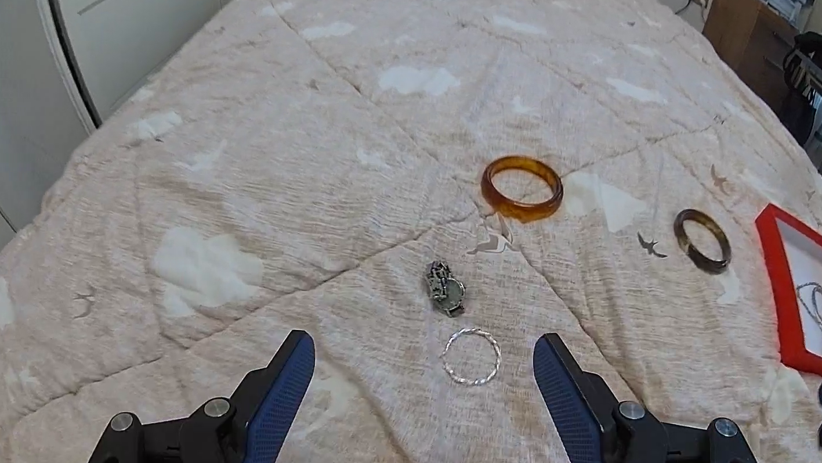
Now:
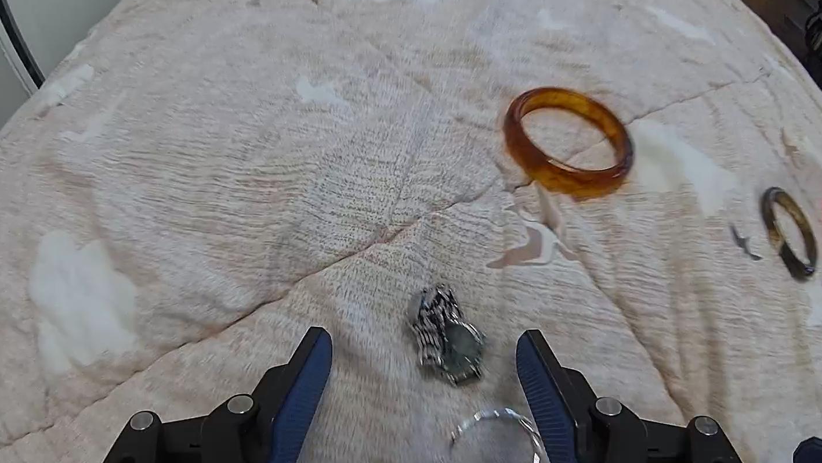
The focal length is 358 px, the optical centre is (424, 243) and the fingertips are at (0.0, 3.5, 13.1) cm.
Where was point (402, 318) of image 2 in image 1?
[421, 277]
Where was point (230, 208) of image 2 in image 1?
[325, 220]
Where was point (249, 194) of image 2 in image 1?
[336, 213]
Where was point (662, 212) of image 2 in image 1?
[579, 227]
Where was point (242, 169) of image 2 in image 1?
[331, 199]
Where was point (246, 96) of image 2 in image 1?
[325, 157]
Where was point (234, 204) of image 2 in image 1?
[327, 218]
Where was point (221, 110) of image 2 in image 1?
[310, 164]
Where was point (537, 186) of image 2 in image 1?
[498, 215]
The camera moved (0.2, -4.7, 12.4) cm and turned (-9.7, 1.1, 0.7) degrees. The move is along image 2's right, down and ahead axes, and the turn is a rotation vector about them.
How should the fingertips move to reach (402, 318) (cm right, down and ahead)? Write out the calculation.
Match in image 1: (421, 277)
Lens distortion: small
Without the rotation = (421, 277) rotated by (9.7, -1.1, -0.7) degrees = (414, 216)
Disparity in y = 216 - 318 = -102 px
Pixels from centre = 216 - 243 = -27 px
Depth = (focal length * move down - pixels from centre * move ahead) / disparity = (358 * (-4.7) - (-27) * 12.4) / (-102) = (-1682.6 - (-334.8)) / (-102) = -1347.8 / (-102) = 13.2 cm
Right of the camera = (x - centre x) * depth / focal length = (402 - 424) * 13.2 / 358 = -0.8 cm
Down from the camera = (y - centre y) * depth / focal length = (318 - 243) * 13.2 / 358 = 2.8 cm
Offset = (right, down, depth) - fingertips = (-0.8, 2.8, 13.2) - (0.0, 3.5, 13.1) = (-0.8, -0.7, 0.1) cm
Is that point where the fingertips would close? yes
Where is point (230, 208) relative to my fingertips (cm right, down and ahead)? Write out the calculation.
Match in image 1: (325, 220)
Lens distortion: too large to triangulate
Estimated depth: about 13.8 cm
Right of the camera: about -8.4 cm
Down from the camera: about -1.5 cm
Offset = (right, down, depth) - fingertips = (-8.4, -1.5, 13.8) - (0.0, 3.5, 13.1) = (-8.4, -5.0, 0.7) cm
Is that point where the fingertips would close? no
